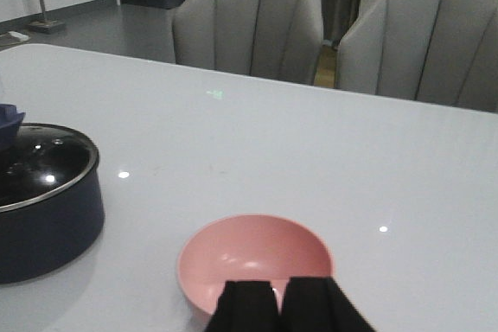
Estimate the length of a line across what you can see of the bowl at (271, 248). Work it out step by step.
Actual span ≈ 12.9 cm
Edges: (177, 271), (327, 249)
Span in the image = √((327 - 177)² + (271 - 249)²) = 152 px
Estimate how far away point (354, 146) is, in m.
0.680
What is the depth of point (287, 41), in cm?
130.3
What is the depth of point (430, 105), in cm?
84.1
